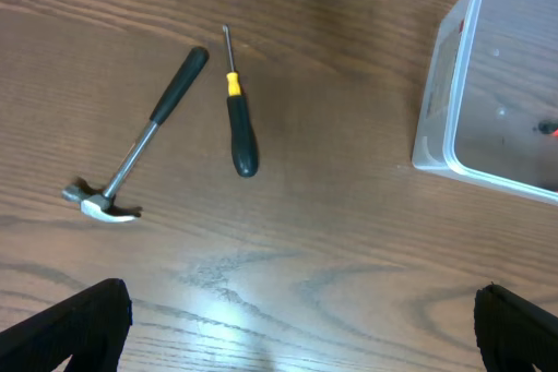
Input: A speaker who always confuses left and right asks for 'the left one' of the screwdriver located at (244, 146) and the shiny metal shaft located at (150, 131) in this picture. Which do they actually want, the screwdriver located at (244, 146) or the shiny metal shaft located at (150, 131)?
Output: the screwdriver
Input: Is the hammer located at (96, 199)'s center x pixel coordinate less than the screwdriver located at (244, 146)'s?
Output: yes
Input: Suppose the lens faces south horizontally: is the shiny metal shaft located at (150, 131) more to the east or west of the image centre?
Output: east
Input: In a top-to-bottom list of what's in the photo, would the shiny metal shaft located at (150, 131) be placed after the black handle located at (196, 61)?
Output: yes
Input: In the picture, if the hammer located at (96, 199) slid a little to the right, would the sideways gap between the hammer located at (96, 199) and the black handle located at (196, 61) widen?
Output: no
